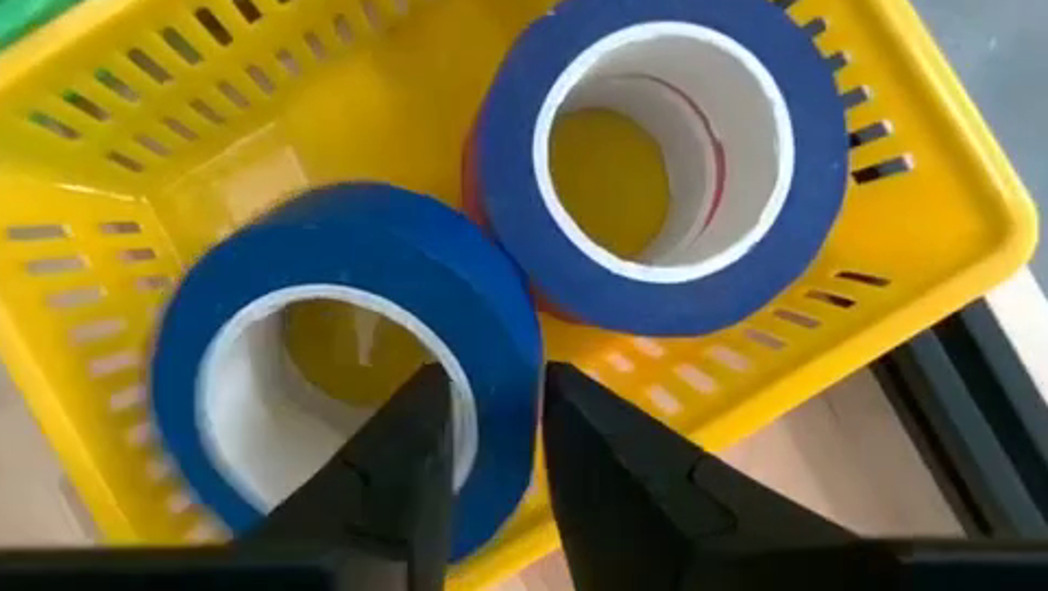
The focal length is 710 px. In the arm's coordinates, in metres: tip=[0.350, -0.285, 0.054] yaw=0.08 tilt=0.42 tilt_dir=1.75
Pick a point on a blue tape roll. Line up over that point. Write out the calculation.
Blue tape roll: pixel (327, 360)
Going straight down, the gripper lands at: (509, 390)
Error right in the picture ≈ -0.039 m
Error up in the picture ≈ 0.001 m
Picture right, in the arm's axes = (cos(yaw), sin(yaw)) = (cos(0.08), sin(0.08)) = (0.997, 0.080)
Picture up, in the arm's axes = (-sin(yaw), cos(yaw)) = (-0.080, 0.997)
Move = error right × picture right + error up × picture up = -0.039 × (0.997, 0.080) + 0.001 × (-0.080, 0.997) = (-0.039, -0.002) m
New position = tip + move = (0.350, -0.285) + (-0.039, -0.002) = (0.311, -0.287) m
Distance to move = √((-0.039)² + (-0.002)²) = 0.039 m
Lined up to begin with (within 0.02 m)? 0.039 ≥ 0.02, so no
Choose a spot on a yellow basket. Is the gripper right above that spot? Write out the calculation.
Yellow basket: pixel (907, 171)
Going straight down, the gripper lands at: (509, 390)
Error right in the picture ≈ 0.065 m
Error up in the picture ≈ 0.036 m
Picture right, in the arm's axes = (cos(yaw), sin(yaw)) = (cos(0.08), sin(0.08)) = (0.997, 0.080)
Picture up, in the arm's axes = (-sin(yaw), cos(yaw)) = (-0.080, 0.997)
Move = error right × picture right + error up × picture up = 0.065 × (0.997, 0.080) + 0.036 × (-0.080, 0.997) = (0.062, 0.041) m
New position = tip + move = (0.350, -0.285) + (0.062, 0.041) = (0.412, -0.244) m
Distance to move = √(0.062² + 0.041²) = 0.074 m
Lined up (within 0.02 m)? 0.074 ≥ 0.02, so no
